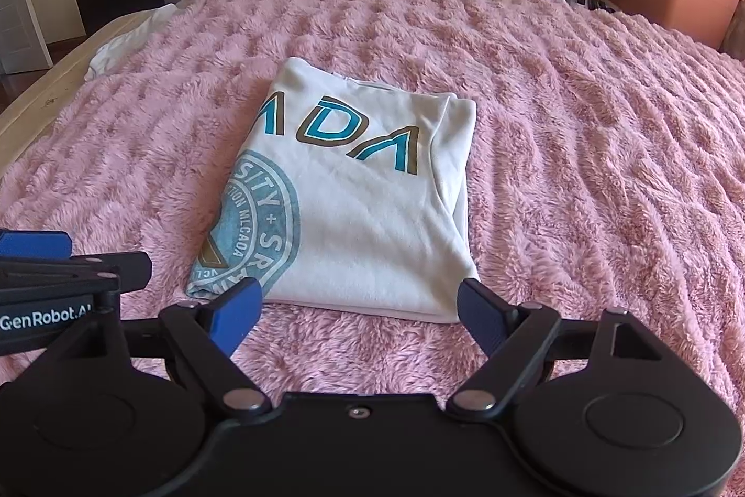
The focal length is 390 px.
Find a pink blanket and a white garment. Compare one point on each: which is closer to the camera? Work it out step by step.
Pink blanket: pixel (623, 175), depth ≈ 40.3 cm
White garment: pixel (344, 208), depth ≈ 33.0 cm
Depths: 33.0 < 40.3
Closer to the camera: white garment
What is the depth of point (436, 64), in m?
0.554
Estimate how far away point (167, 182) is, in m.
0.400
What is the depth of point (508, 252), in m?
0.334
